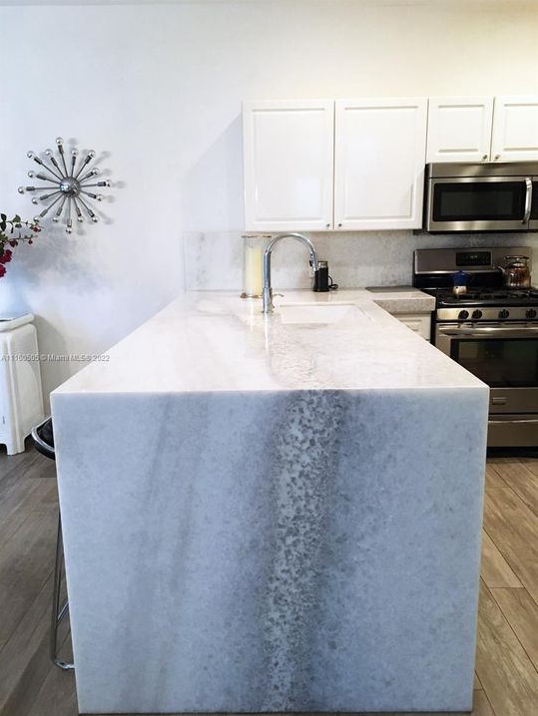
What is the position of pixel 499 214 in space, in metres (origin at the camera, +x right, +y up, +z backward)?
(1.38, 0.86, -3.64)

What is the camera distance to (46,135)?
3817 mm

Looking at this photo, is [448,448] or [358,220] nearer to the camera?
[448,448]

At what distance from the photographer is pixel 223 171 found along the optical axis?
12.7 feet

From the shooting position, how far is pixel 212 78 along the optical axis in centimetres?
377

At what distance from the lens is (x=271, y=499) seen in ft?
5.18

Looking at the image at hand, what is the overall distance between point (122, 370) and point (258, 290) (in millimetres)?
1930

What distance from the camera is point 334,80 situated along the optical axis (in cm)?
377

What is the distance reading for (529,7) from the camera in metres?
3.68

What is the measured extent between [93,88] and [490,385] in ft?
9.89

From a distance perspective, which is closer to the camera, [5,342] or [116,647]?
[116,647]

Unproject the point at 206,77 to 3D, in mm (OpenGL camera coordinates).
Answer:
(-390, 1743, -3767)

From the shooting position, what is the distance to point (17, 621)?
2109 mm

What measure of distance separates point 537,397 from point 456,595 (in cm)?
224

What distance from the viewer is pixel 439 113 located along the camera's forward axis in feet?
11.5

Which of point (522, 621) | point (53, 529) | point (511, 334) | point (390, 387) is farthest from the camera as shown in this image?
point (511, 334)

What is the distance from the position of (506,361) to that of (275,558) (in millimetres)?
2406

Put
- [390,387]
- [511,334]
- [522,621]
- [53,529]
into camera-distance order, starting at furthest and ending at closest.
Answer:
[511,334]
[53,529]
[522,621]
[390,387]

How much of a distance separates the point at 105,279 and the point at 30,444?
116cm

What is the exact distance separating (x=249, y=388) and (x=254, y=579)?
0.52m

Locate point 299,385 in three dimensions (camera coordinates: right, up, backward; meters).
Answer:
(0.08, -0.07, -1.55)

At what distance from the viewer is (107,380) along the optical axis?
64.4 inches

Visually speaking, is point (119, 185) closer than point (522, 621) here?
No
